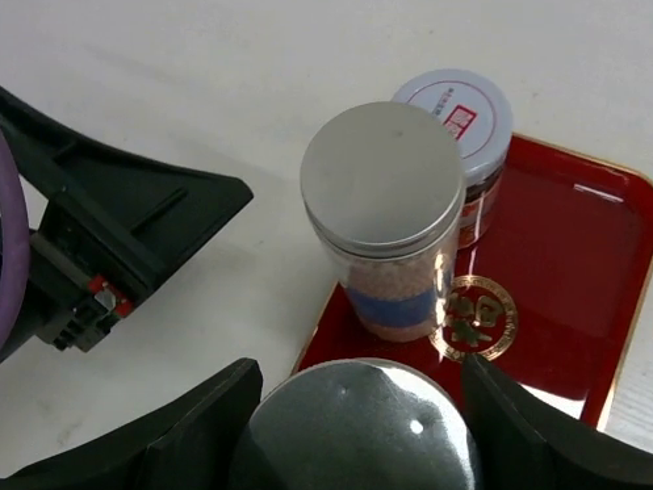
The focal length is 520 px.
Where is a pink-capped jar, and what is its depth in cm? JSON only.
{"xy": [473, 109], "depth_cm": 24.2}
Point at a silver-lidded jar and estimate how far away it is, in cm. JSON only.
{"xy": [382, 185], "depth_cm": 17.7}
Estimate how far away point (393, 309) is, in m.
0.240
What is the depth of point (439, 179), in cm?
17.5
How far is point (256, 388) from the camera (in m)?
0.146
